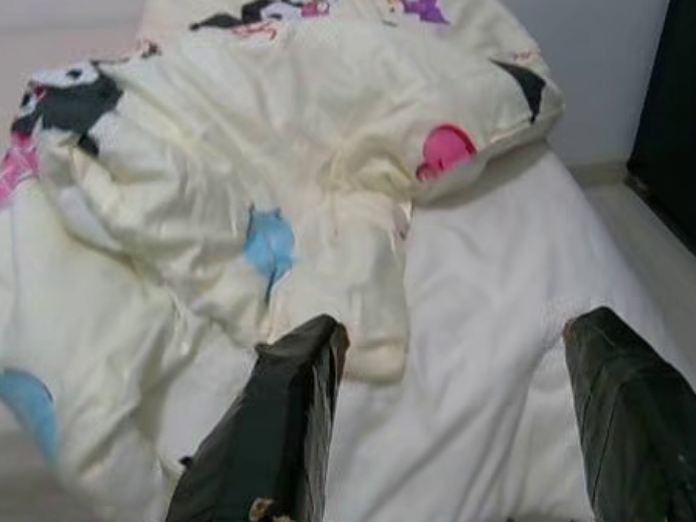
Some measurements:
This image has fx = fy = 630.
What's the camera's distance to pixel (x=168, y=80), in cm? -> 58.6 centimetres
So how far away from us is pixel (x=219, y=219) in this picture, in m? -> 0.504 metres
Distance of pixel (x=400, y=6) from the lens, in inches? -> 38.2 inches
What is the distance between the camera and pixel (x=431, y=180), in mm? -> 594 millimetres
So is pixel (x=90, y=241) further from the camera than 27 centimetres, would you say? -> yes
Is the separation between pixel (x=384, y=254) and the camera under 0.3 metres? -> no
